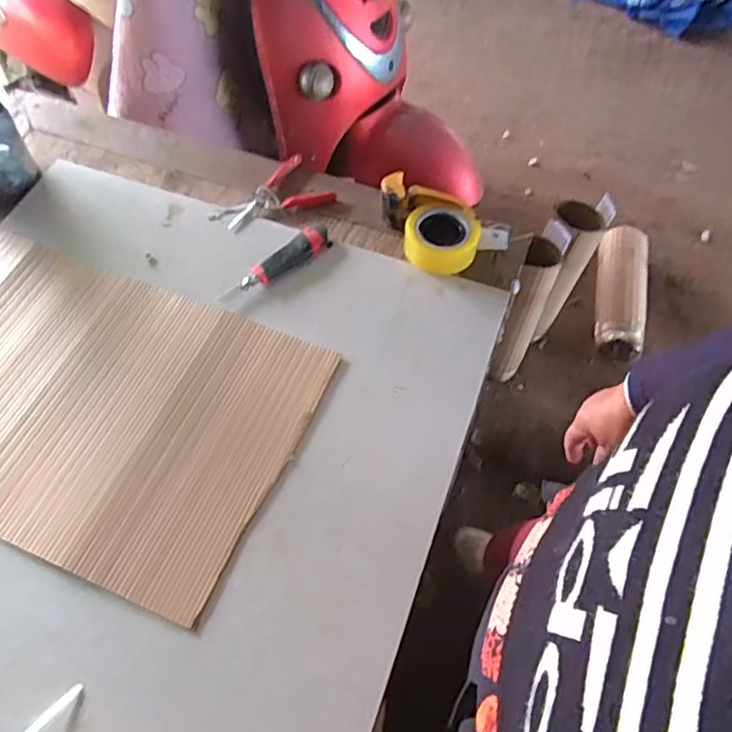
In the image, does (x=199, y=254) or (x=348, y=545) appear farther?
(x=199, y=254)

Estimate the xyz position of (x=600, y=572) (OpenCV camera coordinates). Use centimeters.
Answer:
(9.9, 8.7, 25.4)

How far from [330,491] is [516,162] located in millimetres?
1766

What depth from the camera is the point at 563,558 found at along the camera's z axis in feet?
0.967

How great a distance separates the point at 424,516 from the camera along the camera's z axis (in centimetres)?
78.3

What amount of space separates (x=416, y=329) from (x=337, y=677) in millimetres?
482

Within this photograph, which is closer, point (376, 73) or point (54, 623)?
point (54, 623)

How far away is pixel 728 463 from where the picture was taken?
0.228m

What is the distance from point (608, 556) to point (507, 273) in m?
0.747

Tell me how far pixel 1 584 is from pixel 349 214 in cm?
73.2

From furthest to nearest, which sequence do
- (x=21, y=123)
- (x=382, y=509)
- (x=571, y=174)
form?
(x=571, y=174) > (x=21, y=123) > (x=382, y=509)

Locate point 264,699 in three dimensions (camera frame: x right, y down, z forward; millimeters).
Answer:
(-115, 376, 677)

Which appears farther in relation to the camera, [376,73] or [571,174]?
[571,174]

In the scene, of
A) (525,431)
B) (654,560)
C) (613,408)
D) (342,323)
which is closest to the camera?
(654,560)

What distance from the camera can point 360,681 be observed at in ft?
2.229

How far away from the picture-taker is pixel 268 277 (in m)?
0.928

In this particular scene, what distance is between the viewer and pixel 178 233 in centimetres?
98.6

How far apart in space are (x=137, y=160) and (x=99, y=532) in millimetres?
680

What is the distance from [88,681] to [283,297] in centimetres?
54.8

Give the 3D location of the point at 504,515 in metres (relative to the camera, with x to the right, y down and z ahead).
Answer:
(0.349, 0.375, 1.513)

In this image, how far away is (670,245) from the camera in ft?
6.776

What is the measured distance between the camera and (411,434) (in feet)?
2.729

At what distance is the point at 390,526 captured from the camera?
2.527ft
